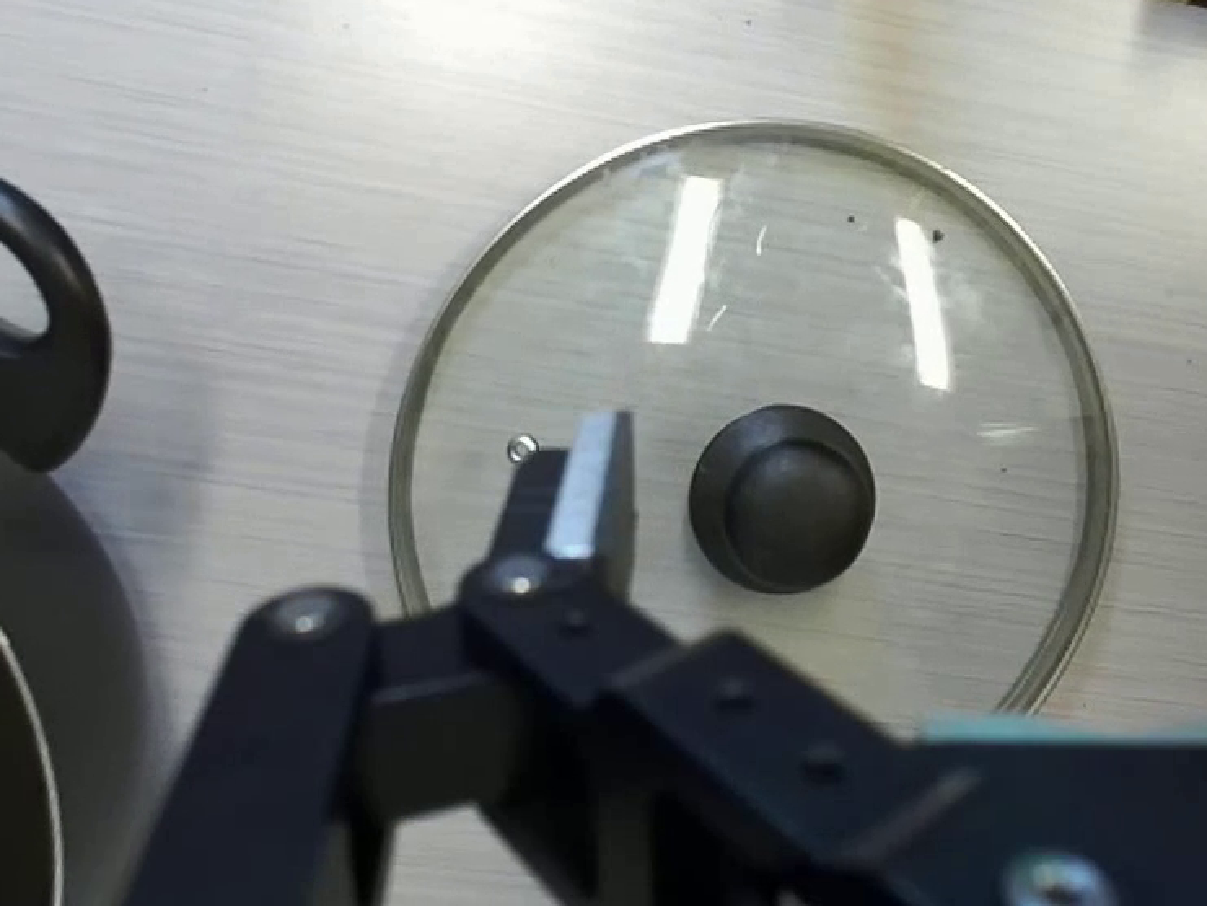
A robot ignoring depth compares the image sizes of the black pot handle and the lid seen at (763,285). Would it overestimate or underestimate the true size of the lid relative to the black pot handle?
Underestimate.
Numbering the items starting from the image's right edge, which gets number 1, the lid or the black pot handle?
The lid.
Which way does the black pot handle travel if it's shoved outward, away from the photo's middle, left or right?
Left.
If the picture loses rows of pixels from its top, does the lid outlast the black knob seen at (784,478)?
No.
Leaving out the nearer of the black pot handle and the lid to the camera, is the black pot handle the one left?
No.
